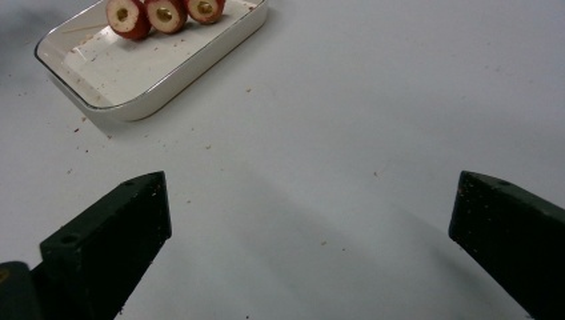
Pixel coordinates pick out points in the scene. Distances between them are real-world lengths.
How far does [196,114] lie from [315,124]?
0.236ft

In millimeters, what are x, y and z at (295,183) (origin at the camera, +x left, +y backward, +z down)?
(-6, -132, 10)

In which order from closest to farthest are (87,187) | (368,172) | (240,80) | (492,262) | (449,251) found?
(492,262) < (449,251) < (368,172) < (87,187) < (240,80)

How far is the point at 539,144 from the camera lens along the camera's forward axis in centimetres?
11.9

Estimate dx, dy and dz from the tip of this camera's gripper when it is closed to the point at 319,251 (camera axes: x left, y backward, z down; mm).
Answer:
(-6, 0, 27)

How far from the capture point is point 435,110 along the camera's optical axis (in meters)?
0.139

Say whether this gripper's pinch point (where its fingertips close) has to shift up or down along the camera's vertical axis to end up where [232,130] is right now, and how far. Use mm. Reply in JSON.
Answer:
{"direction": "up", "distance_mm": 25}

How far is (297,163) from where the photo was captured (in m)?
0.138

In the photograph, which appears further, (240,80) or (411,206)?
(240,80)

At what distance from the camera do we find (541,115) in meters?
0.126

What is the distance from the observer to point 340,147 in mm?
138

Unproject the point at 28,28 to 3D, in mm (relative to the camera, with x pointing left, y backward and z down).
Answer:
(258, -294, -135)

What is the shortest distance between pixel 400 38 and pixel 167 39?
0.167 metres

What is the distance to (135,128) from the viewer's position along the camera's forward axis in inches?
6.90

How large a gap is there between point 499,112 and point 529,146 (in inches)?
0.79

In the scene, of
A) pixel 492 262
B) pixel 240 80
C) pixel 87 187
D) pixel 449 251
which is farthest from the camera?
pixel 240 80

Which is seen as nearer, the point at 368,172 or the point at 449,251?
the point at 449,251

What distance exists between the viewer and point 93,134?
7.10 inches

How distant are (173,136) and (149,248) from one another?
0.318 feet

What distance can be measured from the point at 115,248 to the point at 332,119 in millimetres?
113

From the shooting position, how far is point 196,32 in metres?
0.217

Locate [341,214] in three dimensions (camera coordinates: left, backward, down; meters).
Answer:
(-0.025, -0.120, 0.022)

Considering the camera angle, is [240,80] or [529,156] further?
[240,80]

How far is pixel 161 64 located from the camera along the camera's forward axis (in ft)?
0.664

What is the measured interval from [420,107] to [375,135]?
0.028 meters

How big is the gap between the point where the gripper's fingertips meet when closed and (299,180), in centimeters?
2.0

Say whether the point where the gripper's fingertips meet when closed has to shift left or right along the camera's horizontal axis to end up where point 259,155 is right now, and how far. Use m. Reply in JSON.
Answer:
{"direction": "left", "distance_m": 0.020}
